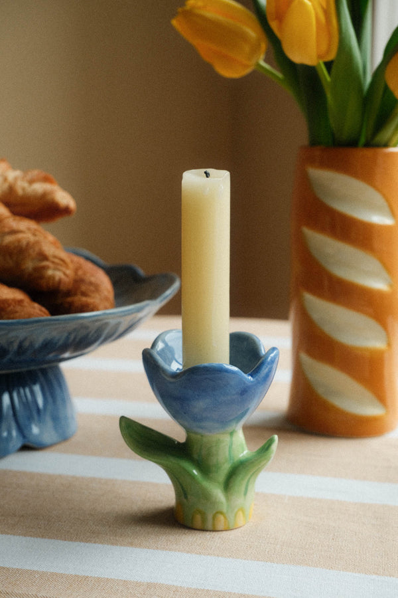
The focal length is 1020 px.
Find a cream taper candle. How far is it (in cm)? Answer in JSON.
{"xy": [205, 266], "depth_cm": 50.0}
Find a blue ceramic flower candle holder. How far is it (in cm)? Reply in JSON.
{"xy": [207, 428], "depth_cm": 49.6}
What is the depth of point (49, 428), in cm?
61.9
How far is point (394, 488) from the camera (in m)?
0.557
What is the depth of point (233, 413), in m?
0.491
